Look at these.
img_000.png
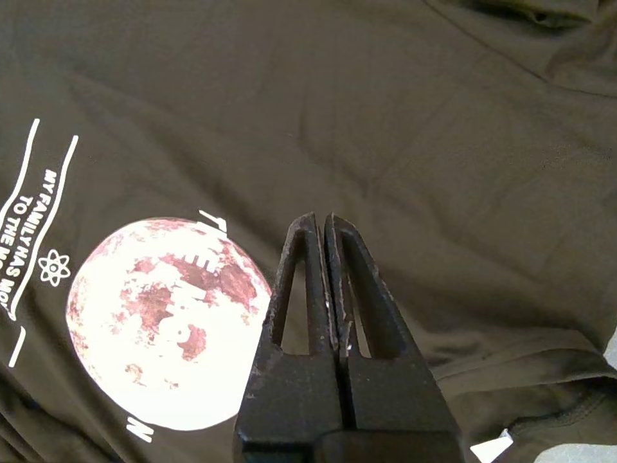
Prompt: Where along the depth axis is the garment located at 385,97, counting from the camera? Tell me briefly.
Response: 241 mm.

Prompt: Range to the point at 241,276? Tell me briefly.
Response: It's about 254 mm away.

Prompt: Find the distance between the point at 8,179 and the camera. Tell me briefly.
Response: It's about 252 mm away.

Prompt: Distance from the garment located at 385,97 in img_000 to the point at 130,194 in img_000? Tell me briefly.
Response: 165 mm

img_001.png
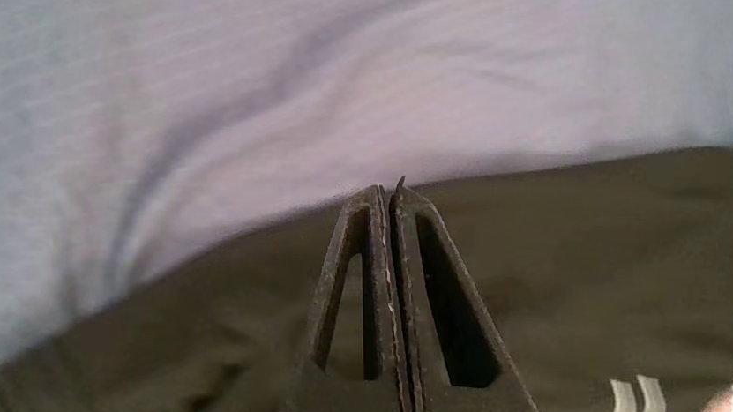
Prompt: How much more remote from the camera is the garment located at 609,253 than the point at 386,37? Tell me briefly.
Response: The garment located at 609,253 is 54 mm farther back.

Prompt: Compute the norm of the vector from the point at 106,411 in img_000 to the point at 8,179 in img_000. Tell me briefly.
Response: roughly 168 mm

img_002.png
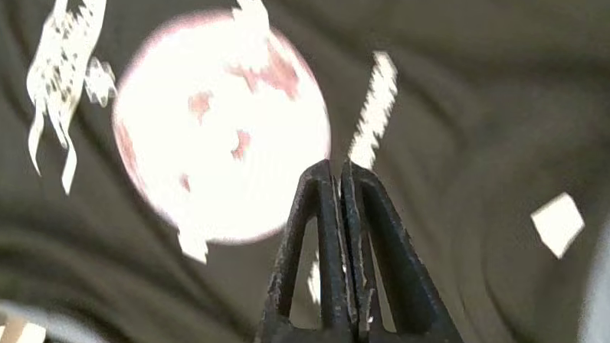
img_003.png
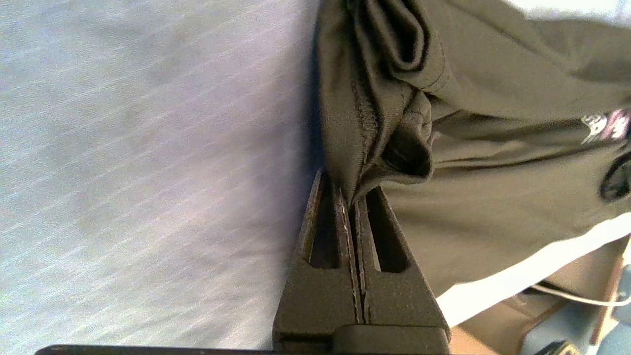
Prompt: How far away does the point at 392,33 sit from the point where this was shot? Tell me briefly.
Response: About 132 mm.

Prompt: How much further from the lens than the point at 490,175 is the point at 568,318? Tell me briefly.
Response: by 799 mm

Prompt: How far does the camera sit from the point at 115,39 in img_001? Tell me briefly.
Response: It's about 226 mm away.

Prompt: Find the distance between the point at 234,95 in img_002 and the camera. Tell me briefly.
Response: Estimated at 310 mm.

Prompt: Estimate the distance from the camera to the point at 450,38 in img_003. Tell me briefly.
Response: 157 mm or so.

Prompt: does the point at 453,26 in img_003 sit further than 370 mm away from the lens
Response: nope

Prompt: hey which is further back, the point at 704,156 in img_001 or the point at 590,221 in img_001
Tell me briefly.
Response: The point at 704,156 in img_001, it's more distant.

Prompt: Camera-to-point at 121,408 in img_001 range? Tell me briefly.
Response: Depth: 191 mm.

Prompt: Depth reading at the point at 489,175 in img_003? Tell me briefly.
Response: The point at 489,175 in img_003 sits about 207 mm away.

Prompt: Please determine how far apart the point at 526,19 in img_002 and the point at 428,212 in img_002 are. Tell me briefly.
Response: They're about 122 mm apart.

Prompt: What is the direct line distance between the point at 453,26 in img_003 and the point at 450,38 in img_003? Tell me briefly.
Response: I'd say 7 mm.

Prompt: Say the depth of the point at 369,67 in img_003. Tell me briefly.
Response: That's 133 mm.

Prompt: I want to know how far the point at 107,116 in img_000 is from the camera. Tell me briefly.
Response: Looks like 245 mm.

